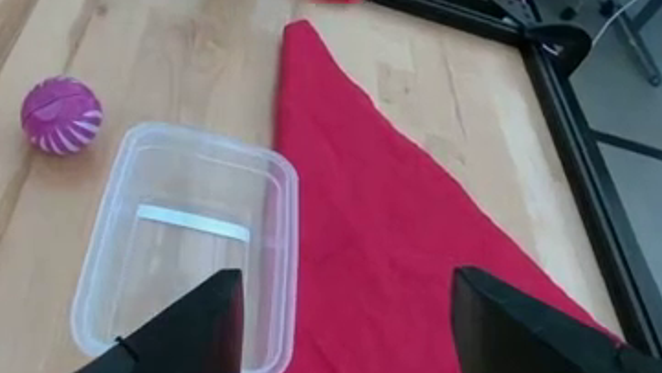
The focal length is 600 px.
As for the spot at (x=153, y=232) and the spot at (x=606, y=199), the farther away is the spot at (x=606, y=199).
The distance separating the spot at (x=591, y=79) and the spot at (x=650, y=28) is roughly thirty-eight inches.
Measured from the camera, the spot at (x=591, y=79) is one hundred nine inches away.
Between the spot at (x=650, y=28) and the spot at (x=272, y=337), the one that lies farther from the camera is the spot at (x=650, y=28).
